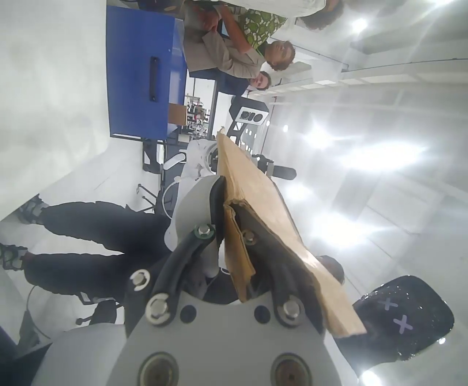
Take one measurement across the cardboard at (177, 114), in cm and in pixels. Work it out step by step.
Real size ≈ 8.2 cm
Opposite edges: (177, 104), (177, 124)
Apparent size = 124 - 104 = 20 px
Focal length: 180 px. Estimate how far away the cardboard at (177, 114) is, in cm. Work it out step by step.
Depth = focal length × real size / apparent size = 180 × 8.2 / 20 = 73.8 cm
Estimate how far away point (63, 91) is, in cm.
30.8
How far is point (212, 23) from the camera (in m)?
1.08
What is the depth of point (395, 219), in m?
4.02
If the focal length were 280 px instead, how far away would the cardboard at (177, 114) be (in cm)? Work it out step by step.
Depth = focal length × real size / apparent size = 280 × 8.2 / 20 = 114.8 cm
